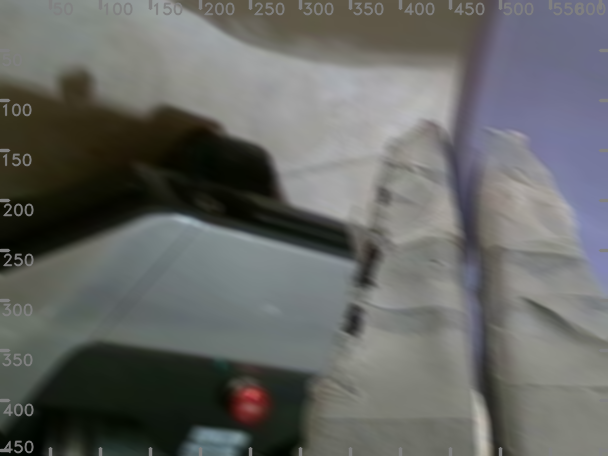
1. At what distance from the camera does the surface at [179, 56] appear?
66.0 cm
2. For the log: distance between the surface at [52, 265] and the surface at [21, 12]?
25.9 cm
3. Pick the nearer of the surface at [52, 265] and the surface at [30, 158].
the surface at [52, 265]
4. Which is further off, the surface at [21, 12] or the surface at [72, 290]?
the surface at [21, 12]
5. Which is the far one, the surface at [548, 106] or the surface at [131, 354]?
the surface at [131, 354]
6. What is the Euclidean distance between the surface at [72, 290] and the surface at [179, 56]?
28.3 cm
